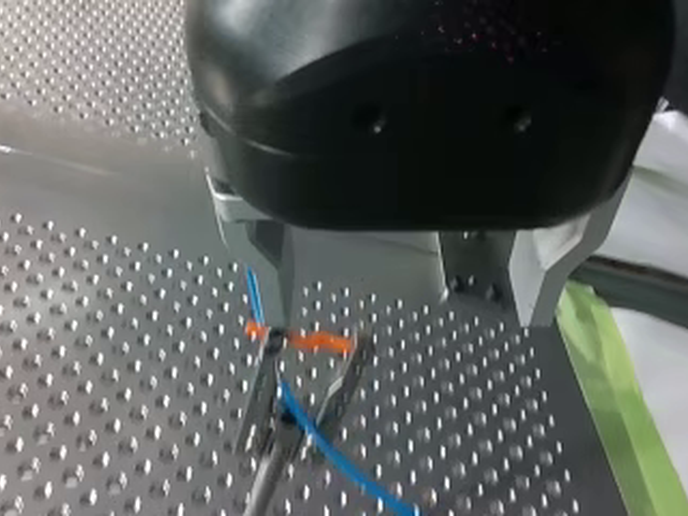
Checking: how far is the spot at (237, 323) from my camera right now?
=> Around 41.0 centimeters
The spot at (377, 297) and the spot at (166, 342): which is further from the camera?
=> The spot at (377, 297)
what depth is the spot at (674, 364) at
=> Around 50.0 centimeters
How far is the spot at (674, 364) from the spot at (123, 293)?
=> Around 40.6 centimeters
Compute the depth of the spot at (16, 478) in camera coordinates.
=> Around 30.1 centimeters
distance from camera to the spot at (123, 293)?
=> Around 40.3 centimeters
